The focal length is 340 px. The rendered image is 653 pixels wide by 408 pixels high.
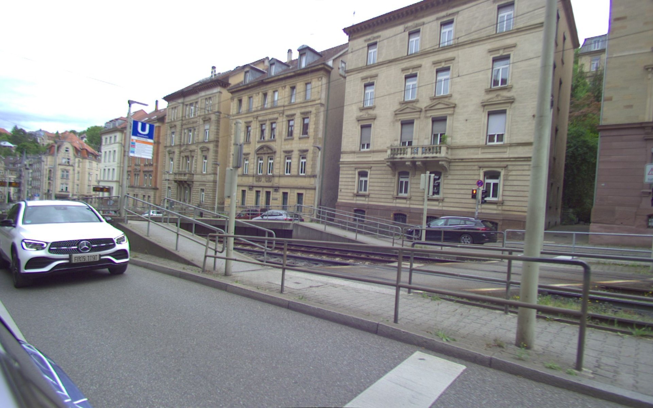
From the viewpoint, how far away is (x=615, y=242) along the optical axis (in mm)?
16939

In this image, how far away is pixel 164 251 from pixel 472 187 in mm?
18963

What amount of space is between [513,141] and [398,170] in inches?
301

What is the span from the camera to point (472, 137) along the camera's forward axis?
21806 millimetres

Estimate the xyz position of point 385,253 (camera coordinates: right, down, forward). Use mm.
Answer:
(2498, 1927, 13237)

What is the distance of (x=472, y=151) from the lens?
2176 cm

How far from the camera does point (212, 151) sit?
4254cm

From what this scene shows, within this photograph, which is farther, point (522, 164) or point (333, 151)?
point (333, 151)

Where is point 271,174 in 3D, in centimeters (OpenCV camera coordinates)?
(-508, -277, 3452)

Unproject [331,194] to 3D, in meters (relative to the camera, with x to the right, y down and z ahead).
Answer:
(0.99, -0.78, 32.65)

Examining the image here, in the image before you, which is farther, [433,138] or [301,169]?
[301,169]

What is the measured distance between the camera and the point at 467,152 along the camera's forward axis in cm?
2195

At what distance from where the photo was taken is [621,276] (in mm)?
8089

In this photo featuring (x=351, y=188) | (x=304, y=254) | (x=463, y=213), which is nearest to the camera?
(x=304, y=254)

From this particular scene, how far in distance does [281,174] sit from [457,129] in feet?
56.9

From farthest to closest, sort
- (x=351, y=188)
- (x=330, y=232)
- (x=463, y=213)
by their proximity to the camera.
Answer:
(x=351, y=188) → (x=463, y=213) → (x=330, y=232)

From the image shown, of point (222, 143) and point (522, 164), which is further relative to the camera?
point (222, 143)

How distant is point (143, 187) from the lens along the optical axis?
56164 millimetres

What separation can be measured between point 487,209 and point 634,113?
8213 millimetres

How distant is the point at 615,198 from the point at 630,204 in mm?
626

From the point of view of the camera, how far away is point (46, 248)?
695cm

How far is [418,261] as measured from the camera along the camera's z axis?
451 inches

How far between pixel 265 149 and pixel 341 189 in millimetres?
10946
